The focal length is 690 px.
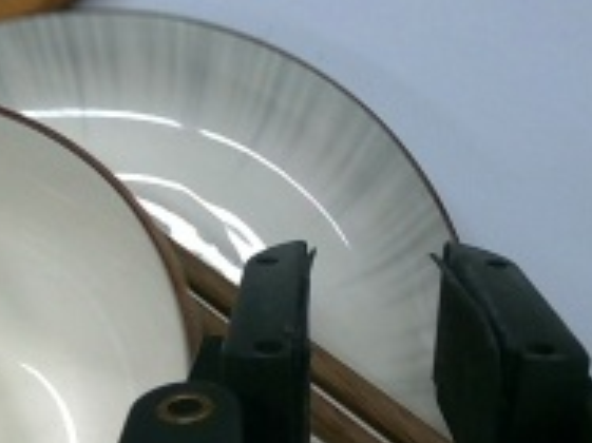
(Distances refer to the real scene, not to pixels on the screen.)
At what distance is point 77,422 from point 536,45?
0.18m

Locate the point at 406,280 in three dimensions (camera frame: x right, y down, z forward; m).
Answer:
(0.026, 0.014, 0.163)

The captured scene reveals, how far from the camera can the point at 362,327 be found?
166 mm

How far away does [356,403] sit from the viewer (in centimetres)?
14.0

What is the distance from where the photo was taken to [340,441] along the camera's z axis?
13.6cm

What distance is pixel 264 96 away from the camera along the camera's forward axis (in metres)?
0.19

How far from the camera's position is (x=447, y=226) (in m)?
0.16

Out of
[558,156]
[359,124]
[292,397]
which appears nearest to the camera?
[292,397]

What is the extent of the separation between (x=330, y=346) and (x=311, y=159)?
0.162 ft

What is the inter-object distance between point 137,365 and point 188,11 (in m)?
0.13

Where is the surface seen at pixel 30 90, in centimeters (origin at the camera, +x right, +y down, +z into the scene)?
(-7.1, -3.5, 18.9)

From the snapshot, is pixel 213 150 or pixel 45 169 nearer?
pixel 45 169

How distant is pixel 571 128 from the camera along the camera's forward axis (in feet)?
0.71

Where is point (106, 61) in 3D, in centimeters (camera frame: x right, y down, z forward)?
(-5.1, -4.3, 19.0)

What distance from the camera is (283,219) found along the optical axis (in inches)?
7.16

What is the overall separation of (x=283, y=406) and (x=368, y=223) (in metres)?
0.10

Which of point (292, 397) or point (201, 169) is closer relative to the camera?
point (292, 397)

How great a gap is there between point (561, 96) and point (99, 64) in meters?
0.14

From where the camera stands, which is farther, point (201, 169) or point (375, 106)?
point (375, 106)

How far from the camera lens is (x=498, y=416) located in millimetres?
76

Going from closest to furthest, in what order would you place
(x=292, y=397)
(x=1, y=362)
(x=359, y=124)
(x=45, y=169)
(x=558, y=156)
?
(x=292, y=397)
(x=45, y=169)
(x=1, y=362)
(x=359, y=124)
(x=558, y=156)

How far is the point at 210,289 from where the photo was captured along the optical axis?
6.72 inches
